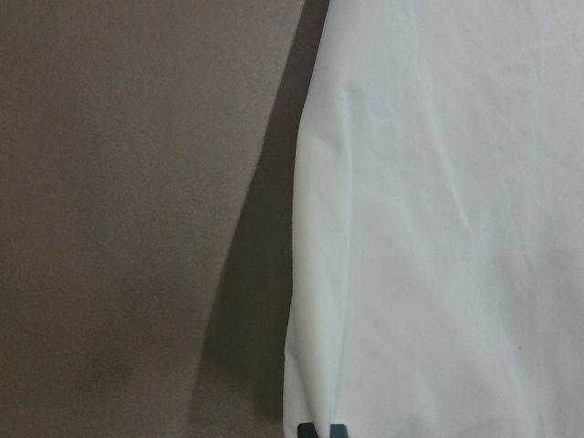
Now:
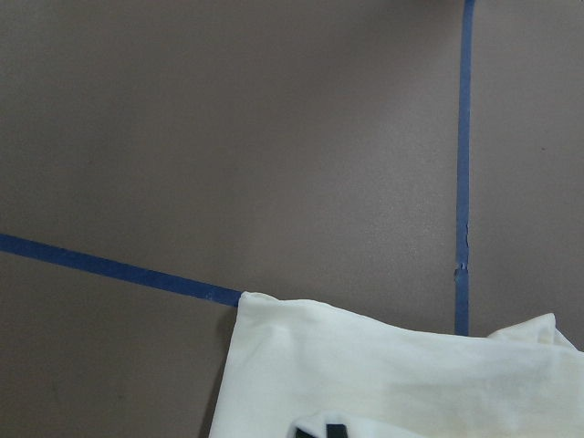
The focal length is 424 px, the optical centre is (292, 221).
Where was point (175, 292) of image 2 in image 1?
out of view
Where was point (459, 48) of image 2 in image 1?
out of view
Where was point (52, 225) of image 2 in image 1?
out of view
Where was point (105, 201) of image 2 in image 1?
out of view
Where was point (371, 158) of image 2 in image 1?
out of view
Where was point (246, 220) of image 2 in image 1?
out of view
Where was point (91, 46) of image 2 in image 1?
out of view
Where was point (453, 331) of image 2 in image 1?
out of view
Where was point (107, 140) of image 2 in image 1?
out of view
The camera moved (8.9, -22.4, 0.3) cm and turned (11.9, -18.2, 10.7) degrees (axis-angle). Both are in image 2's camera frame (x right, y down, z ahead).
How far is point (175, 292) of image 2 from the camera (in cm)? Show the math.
Match in image 1: out of view, so can't triangulate
Depth ≈ 25.9 cm
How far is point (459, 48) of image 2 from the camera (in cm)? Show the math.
Match in image 1: out of view, so can't triangulate
Depth ≈ 38.8 cm
